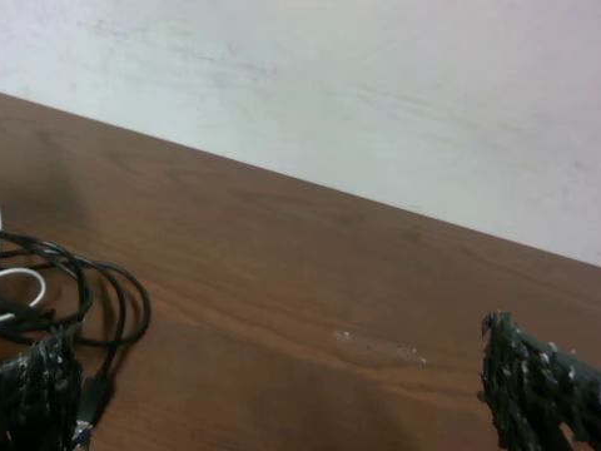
Seen from the camera, of point [87, 36] and point [231, 332] the further one is point [87, 36].
The distance between the lens and point [493, 262] is 54.7 centimetres.
The camera is separated from point [361, 361] by 34.0 centimetres.
In camera coordinates, point [587, 400] has a depth of 6.7 centimetres.
Point [164, 328] lies at roughly 31.8 centimetres from the camera.
From where the picture was taken, point [547, 206] is about 60.1 centimetres away.
